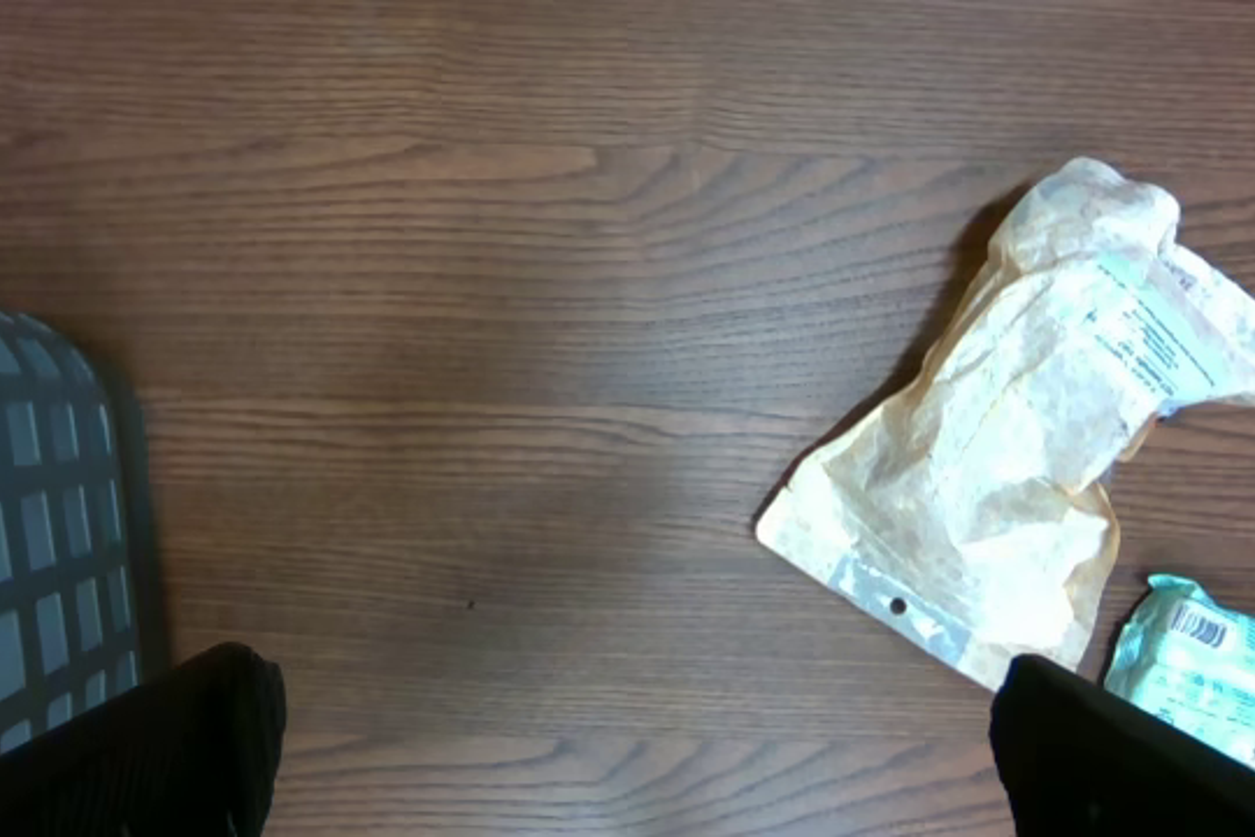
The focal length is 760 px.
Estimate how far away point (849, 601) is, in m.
0.367
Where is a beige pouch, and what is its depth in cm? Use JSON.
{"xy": [940, 514], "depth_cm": 33.1}
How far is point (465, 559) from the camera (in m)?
0.364
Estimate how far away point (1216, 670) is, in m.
0.348
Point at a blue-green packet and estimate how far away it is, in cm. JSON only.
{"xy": [1214, 670], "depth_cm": 34.8}
